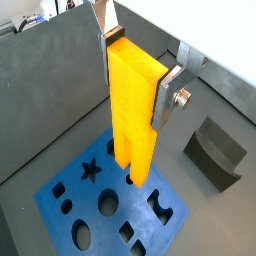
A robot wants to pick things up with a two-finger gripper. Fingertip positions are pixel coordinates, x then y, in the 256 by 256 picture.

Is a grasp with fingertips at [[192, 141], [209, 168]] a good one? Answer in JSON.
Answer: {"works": false, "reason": "too_narrow"}

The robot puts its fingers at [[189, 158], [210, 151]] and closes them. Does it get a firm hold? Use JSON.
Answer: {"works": true}

